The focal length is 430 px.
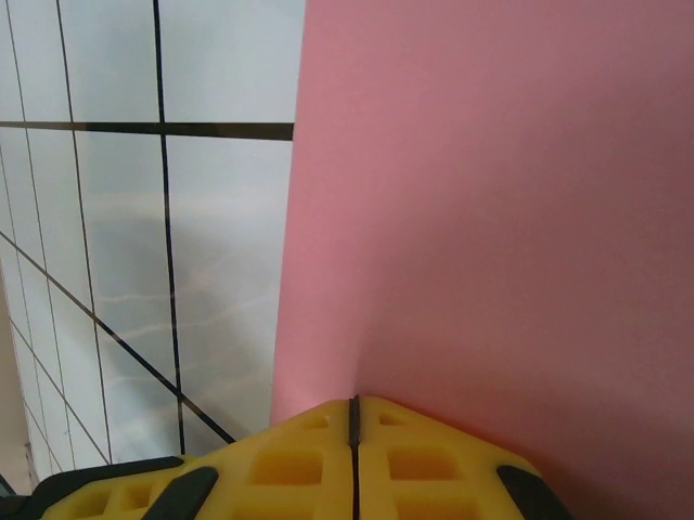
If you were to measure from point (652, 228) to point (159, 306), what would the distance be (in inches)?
6.31

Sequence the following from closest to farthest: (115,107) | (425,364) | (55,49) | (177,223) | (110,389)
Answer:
(425,364)
(177,223)
(115,107)
(55,49)
(110,389)

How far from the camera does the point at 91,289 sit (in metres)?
0.23

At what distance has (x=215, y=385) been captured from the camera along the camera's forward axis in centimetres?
14.5

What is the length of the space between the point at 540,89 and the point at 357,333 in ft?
0.19

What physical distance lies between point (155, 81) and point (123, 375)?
14.7cm

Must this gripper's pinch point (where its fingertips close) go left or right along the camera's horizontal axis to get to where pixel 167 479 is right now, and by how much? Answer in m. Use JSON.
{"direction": "left", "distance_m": 0.054}

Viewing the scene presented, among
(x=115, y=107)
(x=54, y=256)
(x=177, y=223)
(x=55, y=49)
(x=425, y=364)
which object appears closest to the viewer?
(x=425, y=364)

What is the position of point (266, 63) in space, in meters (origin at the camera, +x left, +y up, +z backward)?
(0.019, 0.047, -0.100)

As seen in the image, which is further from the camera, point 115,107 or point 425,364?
point 115,107

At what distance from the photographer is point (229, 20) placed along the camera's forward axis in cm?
10.7

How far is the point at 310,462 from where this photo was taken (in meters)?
0.07

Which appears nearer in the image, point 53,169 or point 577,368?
point 577,368

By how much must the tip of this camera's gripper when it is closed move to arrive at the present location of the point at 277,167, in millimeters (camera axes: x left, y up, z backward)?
(19, 58, -10)

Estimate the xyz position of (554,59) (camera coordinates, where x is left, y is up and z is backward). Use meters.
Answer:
(-0.028, 0.028, -0.058)

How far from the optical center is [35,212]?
0.29 meters

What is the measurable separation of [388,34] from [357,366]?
0.07m

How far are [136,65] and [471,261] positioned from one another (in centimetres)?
13.9

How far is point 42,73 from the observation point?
0.748 feet

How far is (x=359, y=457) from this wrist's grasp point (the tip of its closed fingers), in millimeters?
27

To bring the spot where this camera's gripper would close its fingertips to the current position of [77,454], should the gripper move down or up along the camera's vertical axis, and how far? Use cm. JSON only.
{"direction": "down", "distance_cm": 11.3}

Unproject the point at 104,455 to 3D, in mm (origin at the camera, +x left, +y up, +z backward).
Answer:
(154, -122, -270)

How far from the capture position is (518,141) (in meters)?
0.06

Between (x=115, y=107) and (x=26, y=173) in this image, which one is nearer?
(x=115, y=107)

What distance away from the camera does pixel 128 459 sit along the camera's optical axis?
23.3 centimetres

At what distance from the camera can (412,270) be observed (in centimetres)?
8.0

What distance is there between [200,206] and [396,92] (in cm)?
7.9
